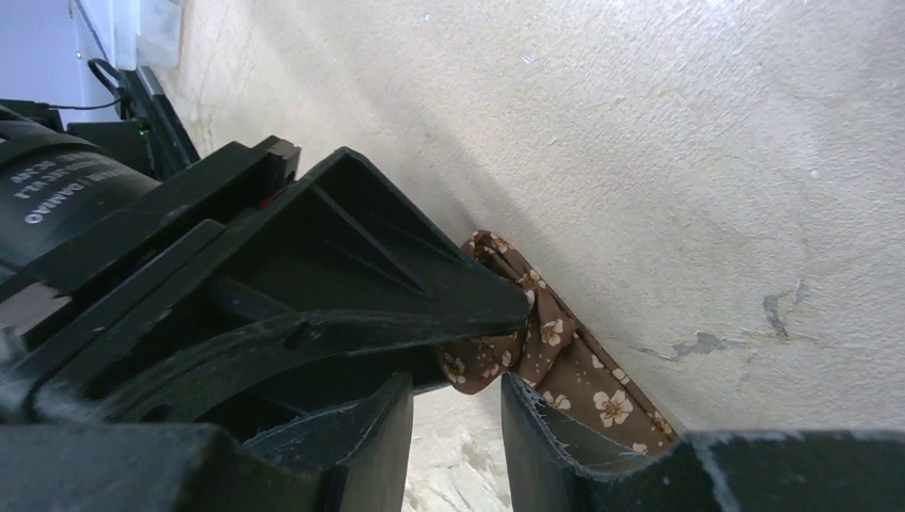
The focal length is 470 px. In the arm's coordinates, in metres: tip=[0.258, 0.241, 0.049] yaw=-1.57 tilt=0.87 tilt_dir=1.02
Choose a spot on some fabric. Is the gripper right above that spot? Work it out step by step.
Fabric: at (551, 352)
Spot straight below the gripper: (535, 331)
Offset right in the image ≈ 0.013 m
Offset up in the image ≈ -0.001 m
Image right, in the arm's axes = (cos(yaw), sin(yaw)) = (cos(-1.57), sin(-1.57)) = (0.001, -1.000)
Image up, in the arm's axes = (-sin(yaw), cos(yaw)) = (1.000, 0.001)
Move = offset right × image right + offset up × image up = 0.013 × (0.001, -1.000) + (-0.001) × (1.000, 0.001) = (-0.001, -0.013) m
Goal = tip + move = (0.258, 0.241) + (-0.001, -0.013) = (0.257, 0.228) m
Length of the move = √((-0.001)² + (-0.013)²) = 0.013 m
Lined up (within 0.02 m)? 0.013 < 0.02, so yes
